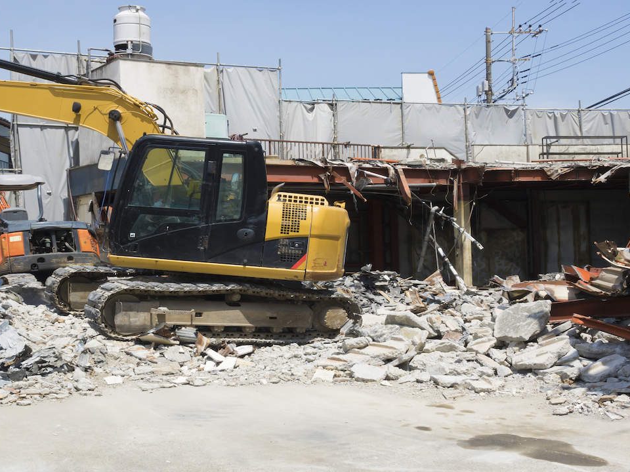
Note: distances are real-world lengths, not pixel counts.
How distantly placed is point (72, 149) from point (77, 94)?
11.7 m

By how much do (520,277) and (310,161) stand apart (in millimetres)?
9260

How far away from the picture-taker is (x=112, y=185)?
826cm

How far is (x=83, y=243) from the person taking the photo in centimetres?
1194

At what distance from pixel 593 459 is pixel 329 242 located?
4.57 meters

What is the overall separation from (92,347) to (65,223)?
5222 mm

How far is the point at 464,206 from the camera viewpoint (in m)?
16.1

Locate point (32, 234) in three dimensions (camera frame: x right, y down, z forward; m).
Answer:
(-5.14, -0.03, 11.62)

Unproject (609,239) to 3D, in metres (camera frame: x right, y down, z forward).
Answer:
(9.20, 0.11, 20.84)

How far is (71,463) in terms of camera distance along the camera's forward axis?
163 inches

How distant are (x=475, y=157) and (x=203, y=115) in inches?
414

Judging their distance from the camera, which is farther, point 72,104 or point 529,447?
point 72,104

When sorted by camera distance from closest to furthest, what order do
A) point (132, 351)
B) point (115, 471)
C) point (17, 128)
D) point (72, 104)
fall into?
point (115, 471) → point (132, 351) → point (72, 104) → point (17, 128)

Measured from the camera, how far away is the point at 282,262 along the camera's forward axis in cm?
836

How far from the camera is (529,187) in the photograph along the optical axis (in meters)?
19.9

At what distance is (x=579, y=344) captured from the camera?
730 centimetres

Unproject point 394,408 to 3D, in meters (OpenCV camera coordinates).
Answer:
(0.72, 1.58, 6.00)

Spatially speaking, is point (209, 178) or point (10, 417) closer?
point (10, 417)

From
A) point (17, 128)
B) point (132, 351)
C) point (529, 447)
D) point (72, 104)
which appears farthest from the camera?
point (17, 128)

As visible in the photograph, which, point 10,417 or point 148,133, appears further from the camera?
point 148,133

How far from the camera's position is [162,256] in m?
8.04

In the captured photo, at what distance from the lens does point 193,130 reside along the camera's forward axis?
19.0m

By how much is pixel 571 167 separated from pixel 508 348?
926 centimetres
